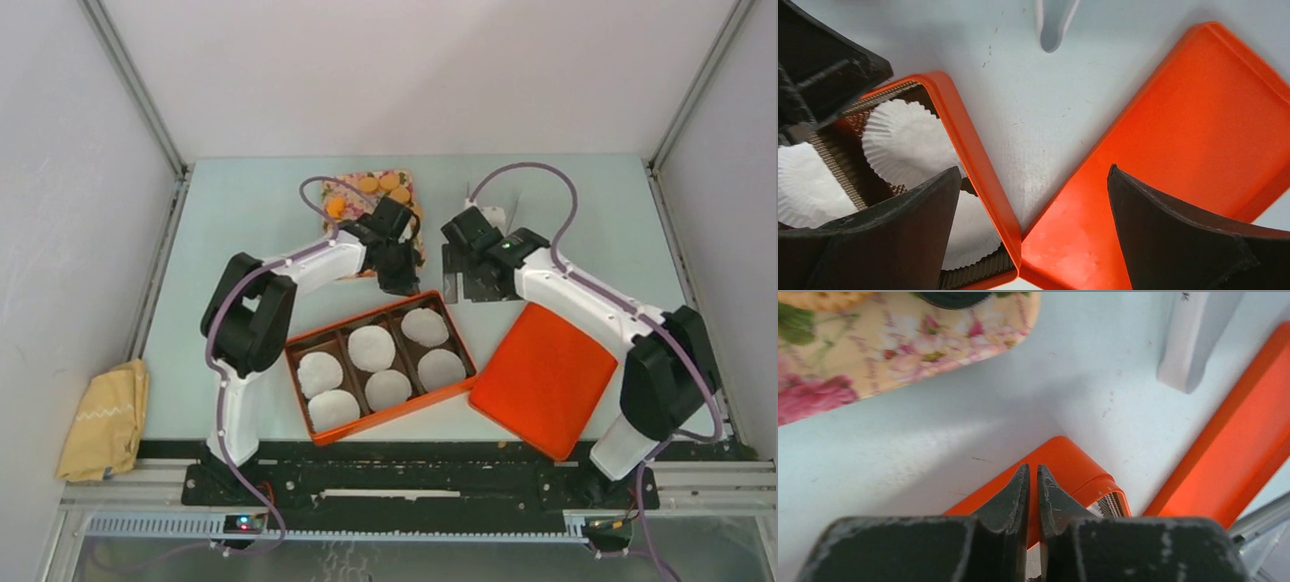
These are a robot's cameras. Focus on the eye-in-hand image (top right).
Operator: If the gripper were to line up with the box at (x=977, y=163), would it shift left or right?
Robot: Left
Operator: What's the approach distance from the fingertips to the box at (x=977, y=163), in m?
Robot: 0.046 m
Operator: distance left right from fingers to the orange lid at (x=1188, y=139), in m?
Robot: Right: 0.160 m
Operator: How much does the wrist need to advance for the fingertips to be even with the orange lid at (x=1188, y=139), in m?
Robot: 0.092 m
